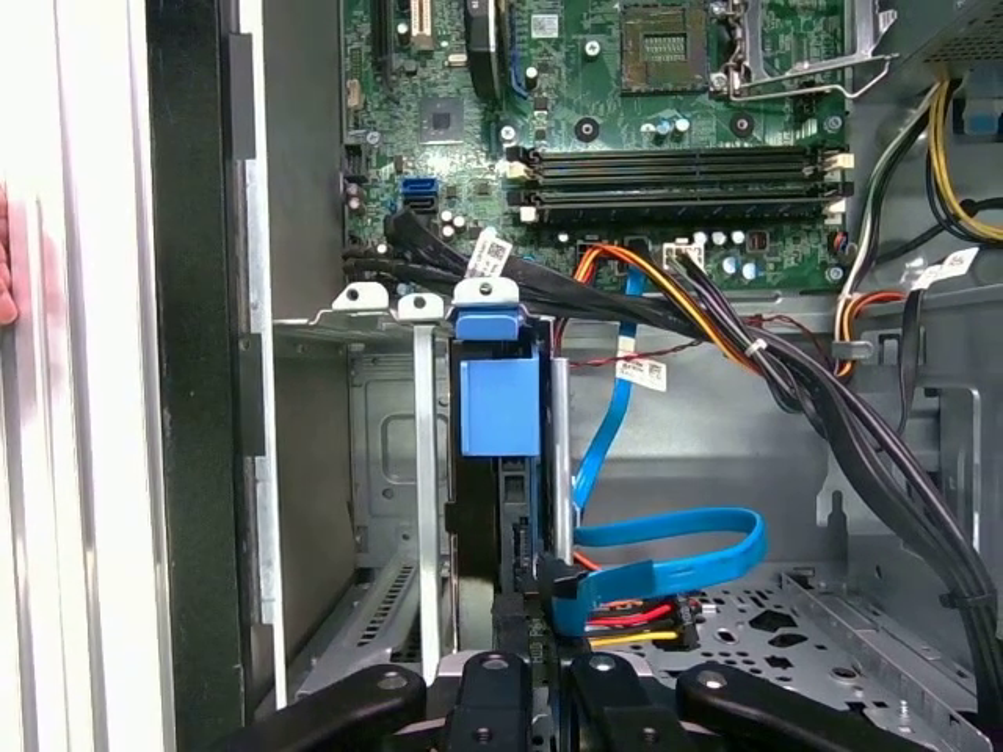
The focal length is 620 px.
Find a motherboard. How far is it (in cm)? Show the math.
Position in the image: (561, 126)
Edge pixels: (343, 145), (843, 145)
Span in the image = 843 - 343 = 500 px
Physical span ≈ 24.1 cm
Depth = focal length · physical span / span in the image = 620 · 24.1 / 500 = 29.9 cm
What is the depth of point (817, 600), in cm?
27.2
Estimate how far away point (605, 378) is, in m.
0.325
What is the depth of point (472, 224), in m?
0.306
